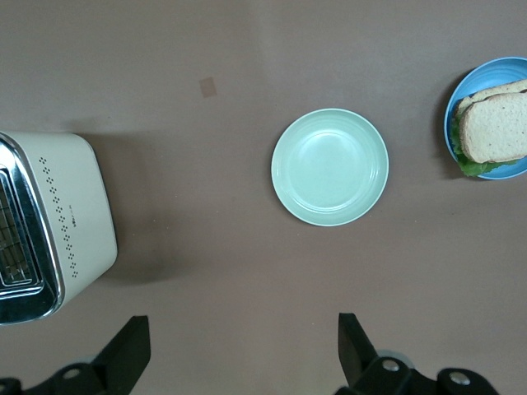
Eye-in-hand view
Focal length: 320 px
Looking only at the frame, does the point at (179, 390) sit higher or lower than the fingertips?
Lower
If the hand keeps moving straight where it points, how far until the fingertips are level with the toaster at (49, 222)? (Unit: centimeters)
Roughly 23.7cm
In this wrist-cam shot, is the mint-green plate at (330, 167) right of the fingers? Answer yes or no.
Yes
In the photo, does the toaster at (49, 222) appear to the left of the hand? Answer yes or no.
Yes
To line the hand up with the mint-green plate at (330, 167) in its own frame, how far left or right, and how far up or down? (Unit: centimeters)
Right 12.1cm; up 8.6cm
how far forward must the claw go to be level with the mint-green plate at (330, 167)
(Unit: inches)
Roughly 15.7in
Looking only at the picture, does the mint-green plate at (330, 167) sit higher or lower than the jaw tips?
Higher
